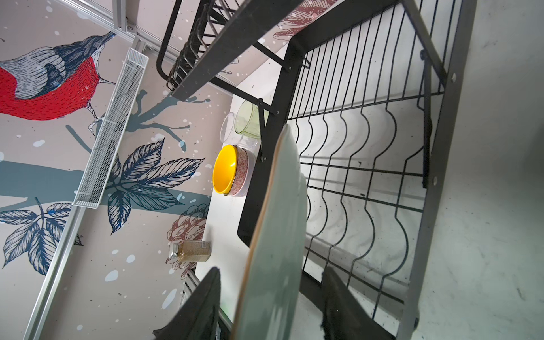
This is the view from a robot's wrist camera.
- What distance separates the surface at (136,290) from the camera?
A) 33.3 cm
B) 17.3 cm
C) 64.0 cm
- C
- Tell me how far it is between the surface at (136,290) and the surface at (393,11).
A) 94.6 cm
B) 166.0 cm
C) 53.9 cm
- A
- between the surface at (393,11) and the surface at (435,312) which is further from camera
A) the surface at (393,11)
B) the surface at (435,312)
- A
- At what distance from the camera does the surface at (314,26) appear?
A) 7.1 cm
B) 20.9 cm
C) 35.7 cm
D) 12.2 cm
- C
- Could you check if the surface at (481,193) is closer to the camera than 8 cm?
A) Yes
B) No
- B
